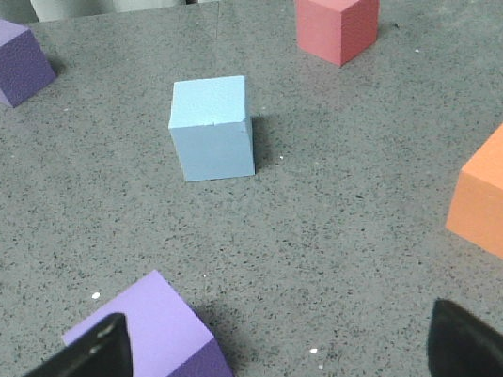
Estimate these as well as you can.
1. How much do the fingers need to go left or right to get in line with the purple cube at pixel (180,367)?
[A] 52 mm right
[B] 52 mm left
[B]
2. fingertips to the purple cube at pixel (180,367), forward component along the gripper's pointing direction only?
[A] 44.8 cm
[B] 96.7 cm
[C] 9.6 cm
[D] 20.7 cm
[C]
